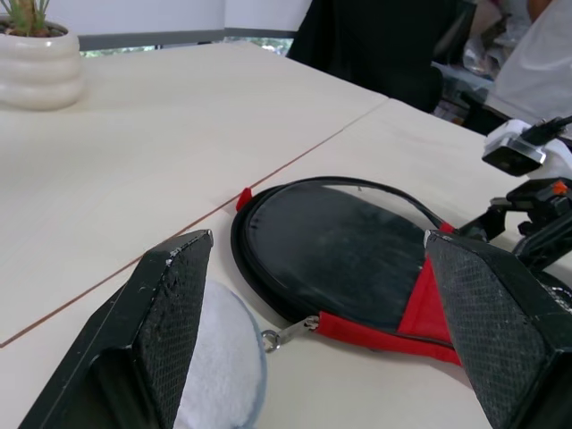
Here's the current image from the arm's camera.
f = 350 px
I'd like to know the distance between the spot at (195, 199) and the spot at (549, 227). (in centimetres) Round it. 28 cm
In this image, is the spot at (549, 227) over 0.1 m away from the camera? Yep
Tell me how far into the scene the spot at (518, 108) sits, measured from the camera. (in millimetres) 906 mm
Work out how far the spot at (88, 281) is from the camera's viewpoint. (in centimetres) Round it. 22 cm
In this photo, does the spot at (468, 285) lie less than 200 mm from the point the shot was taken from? Yep
